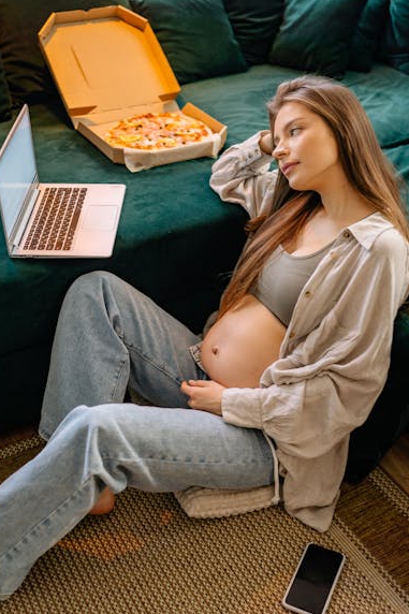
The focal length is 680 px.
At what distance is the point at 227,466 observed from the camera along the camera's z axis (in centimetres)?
135

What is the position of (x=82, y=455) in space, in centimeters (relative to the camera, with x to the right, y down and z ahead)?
(-23, 28, 127)

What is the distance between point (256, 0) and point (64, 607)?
219 centimetres

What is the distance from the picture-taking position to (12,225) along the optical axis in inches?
61.1

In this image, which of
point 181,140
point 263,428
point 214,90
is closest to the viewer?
point 263,428

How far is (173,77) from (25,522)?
1.50 meters

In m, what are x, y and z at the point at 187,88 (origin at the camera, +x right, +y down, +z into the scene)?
(-0.06, -0.78, 2.43)

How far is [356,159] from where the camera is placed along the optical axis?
1.37 meters

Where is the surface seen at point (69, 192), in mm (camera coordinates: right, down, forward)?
(-357, -302, 1779)

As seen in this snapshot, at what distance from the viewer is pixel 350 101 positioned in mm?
1380

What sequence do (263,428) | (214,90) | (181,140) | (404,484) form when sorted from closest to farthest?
(263,428) < (404,484) < (181,140) < (214,90)

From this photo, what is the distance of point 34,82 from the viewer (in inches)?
88.3

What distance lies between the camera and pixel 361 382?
51.7 inches

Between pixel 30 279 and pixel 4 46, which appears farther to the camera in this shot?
pixel 4 46

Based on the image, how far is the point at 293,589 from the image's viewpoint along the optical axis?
1396 millimetres

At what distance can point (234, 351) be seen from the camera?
58.9 inches

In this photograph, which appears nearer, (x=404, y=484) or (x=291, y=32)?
(x=404, y=484)

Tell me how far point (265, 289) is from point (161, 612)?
71 centimetres

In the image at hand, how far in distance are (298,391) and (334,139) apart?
0.51 m

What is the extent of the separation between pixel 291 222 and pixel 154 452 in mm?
592

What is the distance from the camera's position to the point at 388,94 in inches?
96.6

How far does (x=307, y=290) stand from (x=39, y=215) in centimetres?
72

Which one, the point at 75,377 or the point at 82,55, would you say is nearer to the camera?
the point at 75,377
